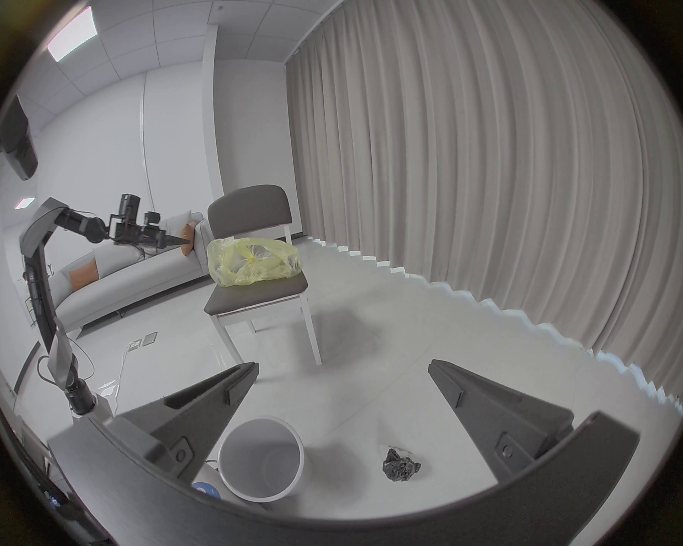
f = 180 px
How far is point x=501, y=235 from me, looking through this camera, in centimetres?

84.3 centimeters

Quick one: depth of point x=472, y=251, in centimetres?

103.8 centimeters

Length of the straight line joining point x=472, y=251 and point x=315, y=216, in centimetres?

199.4 centimeters

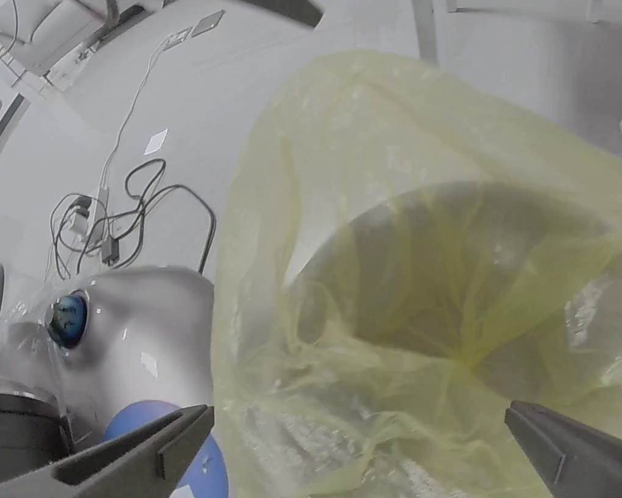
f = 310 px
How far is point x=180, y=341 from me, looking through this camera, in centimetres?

19.7 centimeters

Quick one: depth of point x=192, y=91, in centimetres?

84.4 centimeters

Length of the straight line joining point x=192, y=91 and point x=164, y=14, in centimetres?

115.2 centimeters

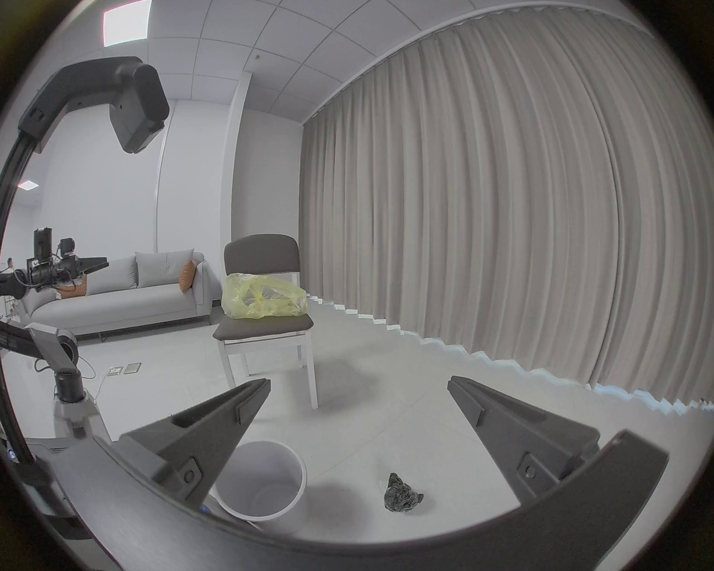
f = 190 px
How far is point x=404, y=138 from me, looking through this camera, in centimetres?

140.3 centimeters

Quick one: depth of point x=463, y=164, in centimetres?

109.7 centimeters

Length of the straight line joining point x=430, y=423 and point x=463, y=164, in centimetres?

155.3 centimeters

